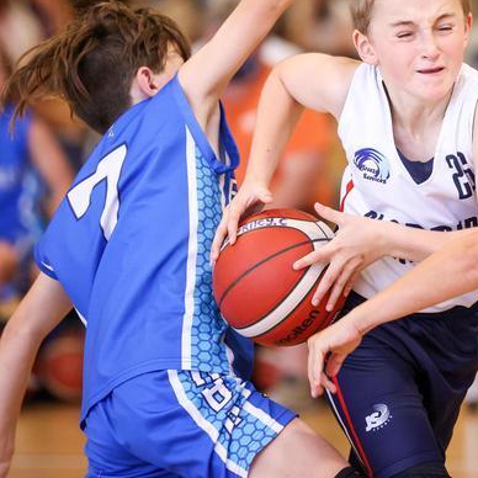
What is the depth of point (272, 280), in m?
5.618
